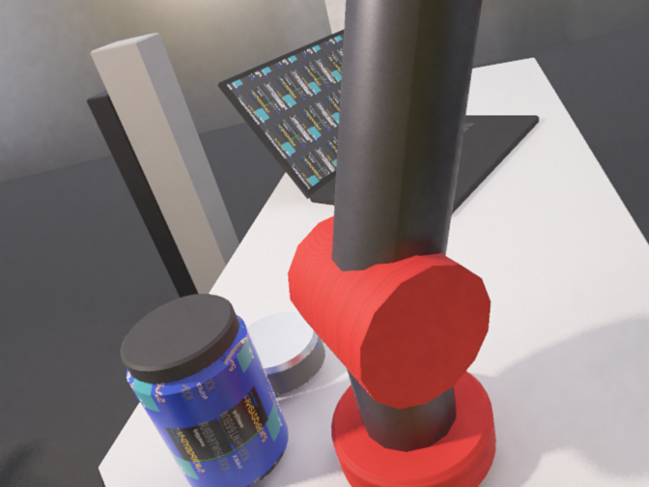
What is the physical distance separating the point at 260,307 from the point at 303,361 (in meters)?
0.153

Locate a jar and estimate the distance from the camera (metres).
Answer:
(206, 391), 0.343 metres

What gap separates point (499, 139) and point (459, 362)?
0.605 m

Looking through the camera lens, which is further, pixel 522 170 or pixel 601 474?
pixel 522 170

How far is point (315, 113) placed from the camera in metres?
0.879

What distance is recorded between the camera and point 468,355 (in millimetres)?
307

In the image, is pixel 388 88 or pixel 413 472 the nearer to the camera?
pixel 388 88

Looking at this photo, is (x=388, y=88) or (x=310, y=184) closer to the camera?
(x=388, y=88)

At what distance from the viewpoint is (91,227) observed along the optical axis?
2686 millimetres

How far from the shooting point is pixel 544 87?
1.030 metres

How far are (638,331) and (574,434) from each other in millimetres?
126

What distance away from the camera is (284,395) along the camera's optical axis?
0.472 metres

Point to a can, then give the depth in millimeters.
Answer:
(287, 351), 468 millimeters

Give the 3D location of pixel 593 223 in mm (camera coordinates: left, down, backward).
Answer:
(-309, -23, -580)

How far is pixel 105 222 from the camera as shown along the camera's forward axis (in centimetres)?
269.7

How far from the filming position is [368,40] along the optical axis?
0.815 feet

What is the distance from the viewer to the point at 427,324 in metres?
0.282

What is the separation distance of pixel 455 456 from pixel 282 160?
56.4 centimetres

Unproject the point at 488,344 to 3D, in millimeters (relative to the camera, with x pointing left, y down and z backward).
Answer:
(-148, 91, -461)
